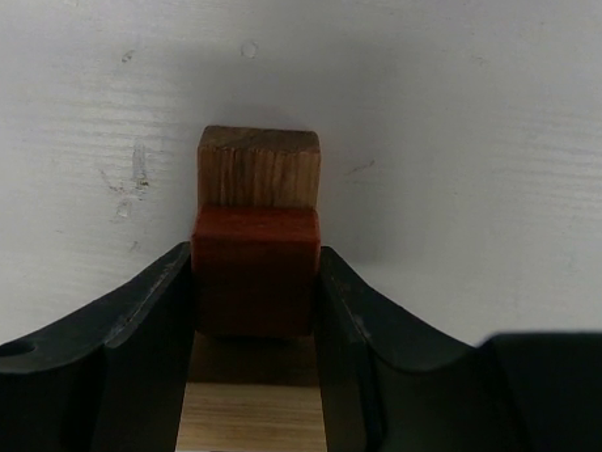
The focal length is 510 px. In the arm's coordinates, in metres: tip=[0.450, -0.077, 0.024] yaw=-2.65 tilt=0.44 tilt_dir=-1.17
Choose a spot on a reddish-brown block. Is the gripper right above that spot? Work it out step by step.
Reddish-brown block: pixel (254, 254)
Spot straight below the gripper: (254, 255)
Offset right in the image ≈ 0.000 m
Offset up in the image ≈ 0.016 m
Image right, in the arm's axes = (cos(yaw), sin(yaw)) = (cos(-2.65), sin(-2.65)) = (-0.882, -0.472)
Image up, in the arm's axes = (-sin(yaw), cos(yaw)) = (0.472, -0.882)
Move = offset right × image right + offset up × image up = 0.000 × (-0.882, -0.472) + 0.016 × (0.472, -0.882) = (0.008, -0.014) m
Target = tip + move = (0.450, -0.077) + (0.008, -0.014) = (0.458, -0.091) m
Distance to move = √(0.008² + (-0.014)²) = 0.016 m
Lined up (within 0.02 m)? 0.016 < 0.02, so yes
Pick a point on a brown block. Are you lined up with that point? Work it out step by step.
Brown block: pixel (247, 165)
Spot straight below the gripper: (254, 255)
Offset right in the image ≈ -0.001 m
Offset up in the image ≈ 0.034 m
Image right, in the arm's axes = (cos(yaw), sin(yaw)) = (cos(-2.65), sin(-2.65)) = (-0.882, -0.472)
Image up, in the arm's axes = (-sin(yaw), cos(yaw)) = (0.472, -0.882)
Move = offset right × image right + offset up × image up = -0.001 × (-0.882, -0.472) + 0.034 × (0.472, -0.882) = (0.017, -0.030) m
Target = tip + move = (0.450, -0.077) + (0.017, -0.030) = (0.467, -0.107) m
Distance to move = √(0.017² + (-0.030)²) = 0.034 m
Lined up (within 0.02 m)? 0.034 ≥ 0.02, so no
